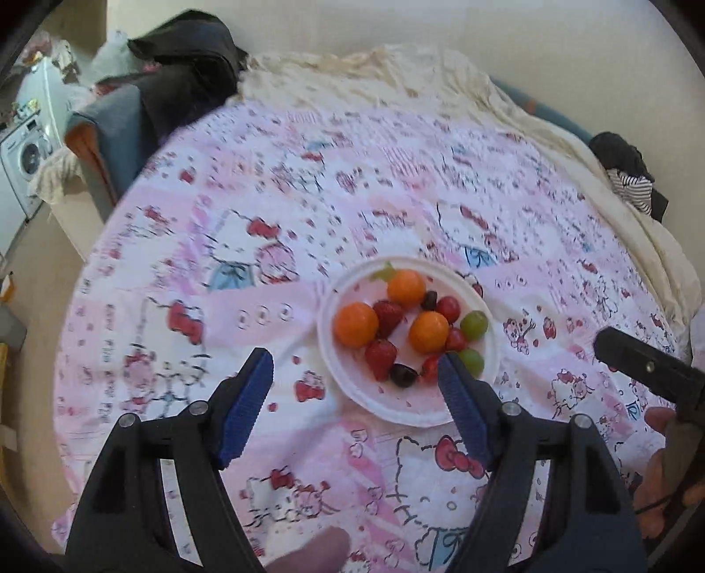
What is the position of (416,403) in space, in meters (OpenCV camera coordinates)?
(0.060, 0.115, 0.237)

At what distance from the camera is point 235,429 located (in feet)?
0.232

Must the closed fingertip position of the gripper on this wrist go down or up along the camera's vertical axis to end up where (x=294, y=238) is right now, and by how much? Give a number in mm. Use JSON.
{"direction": "up", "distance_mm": 90}

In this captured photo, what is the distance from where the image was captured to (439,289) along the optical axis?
32.2 centimetres

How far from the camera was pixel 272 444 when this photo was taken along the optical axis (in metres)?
0.182

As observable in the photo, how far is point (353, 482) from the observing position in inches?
7.13

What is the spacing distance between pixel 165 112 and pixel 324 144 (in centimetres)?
39.7

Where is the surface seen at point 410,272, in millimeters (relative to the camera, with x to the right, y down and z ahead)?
(62, -11, 293)

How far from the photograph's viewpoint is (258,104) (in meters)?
0.627

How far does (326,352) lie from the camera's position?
236mm

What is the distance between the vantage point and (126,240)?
0.241 m

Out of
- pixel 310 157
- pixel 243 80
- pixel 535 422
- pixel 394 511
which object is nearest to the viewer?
pixel 535 422

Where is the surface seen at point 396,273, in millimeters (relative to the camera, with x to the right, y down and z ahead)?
(47, -10, 295)

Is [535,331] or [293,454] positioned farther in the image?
[535,331]

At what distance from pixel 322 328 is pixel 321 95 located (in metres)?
0.895

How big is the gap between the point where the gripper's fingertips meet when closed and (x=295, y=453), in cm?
12.6

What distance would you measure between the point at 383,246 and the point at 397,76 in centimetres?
113.1

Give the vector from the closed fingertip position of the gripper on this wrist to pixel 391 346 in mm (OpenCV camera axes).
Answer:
(35, 25, 119)

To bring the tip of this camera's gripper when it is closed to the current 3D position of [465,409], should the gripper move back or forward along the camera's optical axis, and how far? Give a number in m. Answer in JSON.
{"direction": "back", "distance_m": 0.050}

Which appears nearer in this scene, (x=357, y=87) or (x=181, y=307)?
(x=181, y=307)

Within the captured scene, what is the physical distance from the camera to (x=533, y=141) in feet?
2.397

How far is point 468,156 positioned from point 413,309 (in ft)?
1.539

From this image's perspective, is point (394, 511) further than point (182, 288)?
No

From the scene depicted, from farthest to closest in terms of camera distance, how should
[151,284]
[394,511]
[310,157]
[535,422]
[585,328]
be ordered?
[310,157]
[585,328]
[151,284]
[394,511]
[535,422]

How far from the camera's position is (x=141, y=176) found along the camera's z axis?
11.06 inches

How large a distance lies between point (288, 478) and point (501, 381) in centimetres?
23.7

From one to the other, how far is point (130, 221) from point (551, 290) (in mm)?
587
